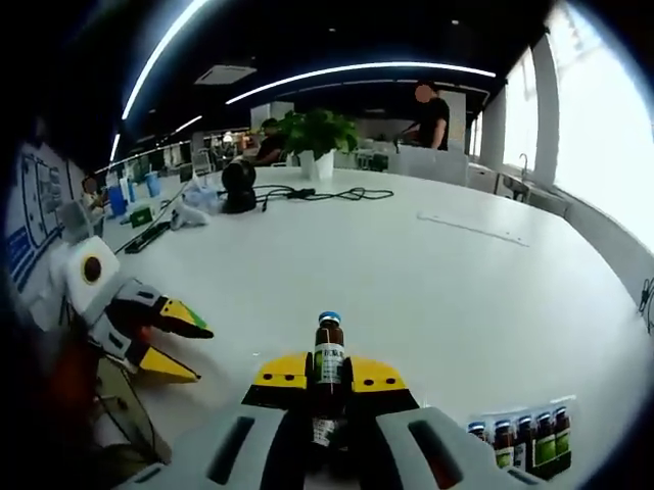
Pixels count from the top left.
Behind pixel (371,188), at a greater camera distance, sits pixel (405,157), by 538 millimeters.
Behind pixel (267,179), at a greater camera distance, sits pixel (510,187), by 783 millimeters.
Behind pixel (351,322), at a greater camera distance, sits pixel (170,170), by 4210 millimeters.
